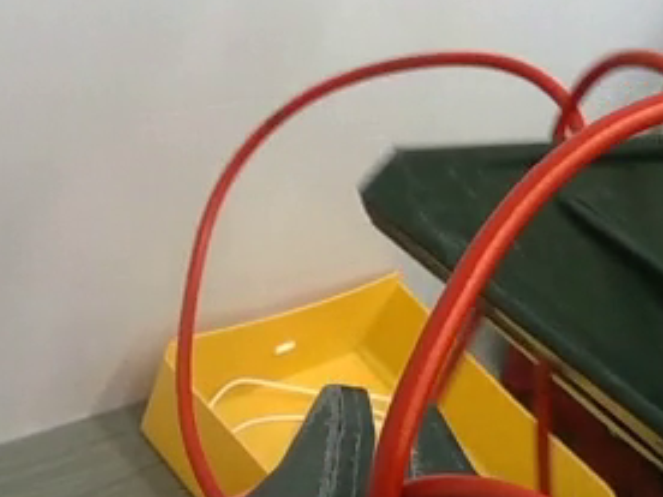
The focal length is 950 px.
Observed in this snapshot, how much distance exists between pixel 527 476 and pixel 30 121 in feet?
1.157

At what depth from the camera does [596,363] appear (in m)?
0.159

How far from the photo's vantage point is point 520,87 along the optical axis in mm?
552

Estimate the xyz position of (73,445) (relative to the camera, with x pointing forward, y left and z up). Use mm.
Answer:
(487, 131, -101)

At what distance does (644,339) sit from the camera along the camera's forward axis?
0.521 ft

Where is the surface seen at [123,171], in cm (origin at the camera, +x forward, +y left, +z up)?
(40.3, 8.6, 3.2)

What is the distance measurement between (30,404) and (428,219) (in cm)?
34.9

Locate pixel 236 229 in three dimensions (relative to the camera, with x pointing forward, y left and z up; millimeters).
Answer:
(478, 47, 9)

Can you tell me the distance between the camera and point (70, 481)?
1.541 ft

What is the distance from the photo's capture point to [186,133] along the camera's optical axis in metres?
0.411

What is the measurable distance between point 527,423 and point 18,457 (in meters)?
0.280

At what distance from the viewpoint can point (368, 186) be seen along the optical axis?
17.6cm

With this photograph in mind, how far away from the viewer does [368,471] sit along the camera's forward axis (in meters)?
0.110

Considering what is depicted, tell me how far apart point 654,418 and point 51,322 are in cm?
33.9

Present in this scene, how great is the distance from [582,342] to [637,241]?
0.067 feet

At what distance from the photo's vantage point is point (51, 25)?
0.335 metres

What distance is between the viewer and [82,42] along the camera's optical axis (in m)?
0.348
